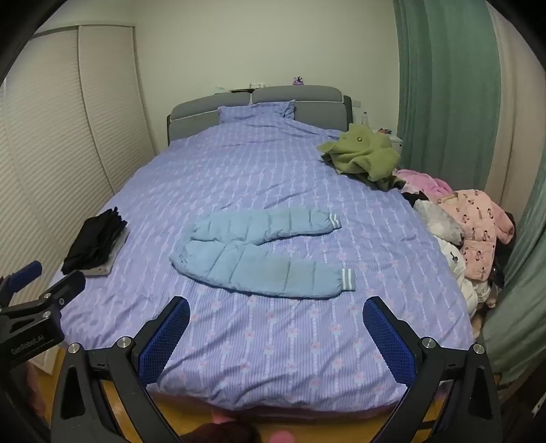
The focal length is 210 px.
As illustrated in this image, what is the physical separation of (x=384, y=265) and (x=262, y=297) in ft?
1.169

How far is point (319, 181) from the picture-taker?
92.0 centimetres

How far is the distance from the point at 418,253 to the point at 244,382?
624mm

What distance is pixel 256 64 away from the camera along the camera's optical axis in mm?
1647

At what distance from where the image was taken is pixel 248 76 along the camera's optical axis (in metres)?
1.737

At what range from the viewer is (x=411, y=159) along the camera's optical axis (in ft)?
5.464

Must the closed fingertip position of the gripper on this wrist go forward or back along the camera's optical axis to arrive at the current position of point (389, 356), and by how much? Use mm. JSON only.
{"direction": "back", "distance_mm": 51}

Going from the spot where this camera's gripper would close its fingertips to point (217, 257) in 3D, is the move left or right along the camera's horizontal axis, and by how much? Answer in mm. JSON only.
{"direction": "left", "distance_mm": 173}

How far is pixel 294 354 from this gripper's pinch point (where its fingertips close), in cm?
35.4

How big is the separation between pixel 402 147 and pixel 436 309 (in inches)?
76.02

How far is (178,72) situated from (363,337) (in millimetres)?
2746

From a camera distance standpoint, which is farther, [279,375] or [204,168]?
[204,168]

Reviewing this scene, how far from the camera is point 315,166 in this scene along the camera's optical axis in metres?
1.051

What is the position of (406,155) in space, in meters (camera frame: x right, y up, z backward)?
(1.320, 0.796, -1.717)

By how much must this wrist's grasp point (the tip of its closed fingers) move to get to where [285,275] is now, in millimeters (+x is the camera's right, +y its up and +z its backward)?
(23, -74, -409)

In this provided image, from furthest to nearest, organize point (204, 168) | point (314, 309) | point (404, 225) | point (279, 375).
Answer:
point (204, 168)
point (404, 225)
point (314, 309)
point (279, 375)

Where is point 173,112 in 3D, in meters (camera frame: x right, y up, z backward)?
(-1.109, 1.304, -1.787)

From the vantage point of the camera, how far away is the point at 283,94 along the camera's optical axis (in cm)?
167.6

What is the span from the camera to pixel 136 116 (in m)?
1.788

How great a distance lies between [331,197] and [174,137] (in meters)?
1.865

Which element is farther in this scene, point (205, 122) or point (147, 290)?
point (205, 122)

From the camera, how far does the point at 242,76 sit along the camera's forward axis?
68.36 inches

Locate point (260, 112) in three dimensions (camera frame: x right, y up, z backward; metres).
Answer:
(-0.144, 1.081, -1.644)

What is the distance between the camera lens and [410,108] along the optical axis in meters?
1.386

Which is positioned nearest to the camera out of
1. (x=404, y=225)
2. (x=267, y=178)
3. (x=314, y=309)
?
(x=314, y=309)

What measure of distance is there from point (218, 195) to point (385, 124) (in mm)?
2131

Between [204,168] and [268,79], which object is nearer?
[204,168]
